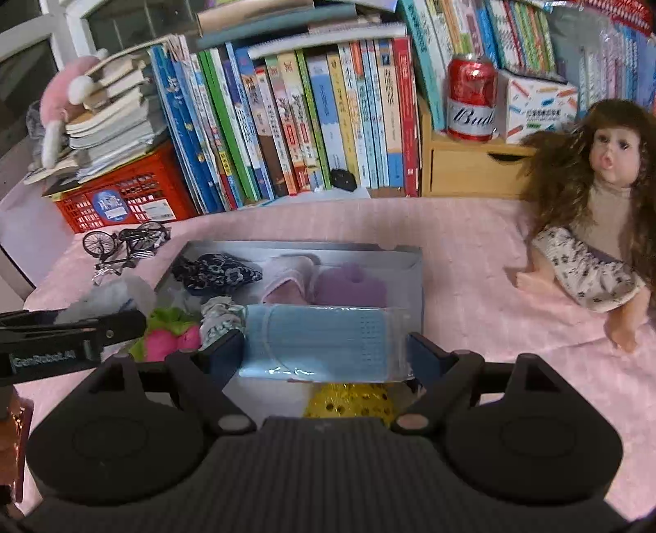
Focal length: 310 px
Input: What's the camera depth reading for the red can at (470, 99) (cm)?
Output: Roughly 29.8 cm.
Input: Give the 3D distance separating the wooden drawer at (472, 168) and the red can at (470, 99). Measure in cm.
Output: They're about 10.3 cm apart.
Input: I want to know how far the dark floral pouch at (213, 273) is from the pink cloth at (472, 254). Measure in cm.
Output: The distance is about 28.9 cm.
Input: distance the green-and-pink plush at (168, 332) and the pale pink sock at (287, 279)
Measure in cm.
Output: I get 12.0 cm.
Input: The dark floral pouch at (213, 273) is how far from the camera (cm)?
Output: It's roughly 30.7 cm from the lens.
Input: What's the distance to the pink cloth at (472, 254) from the camera position (cm)?
Output: 32.7 cm, roughly.
Input: What's the depth to the green-and-pink plush at (168, 332) (cm)?
Output: Roughly 24.5 cm.
Input: ok so the pale pink sock at (287, 279) and pixel (188, 231), which one is further away from the camera in this shot
Output: Pixel (188, 231) is deeper.
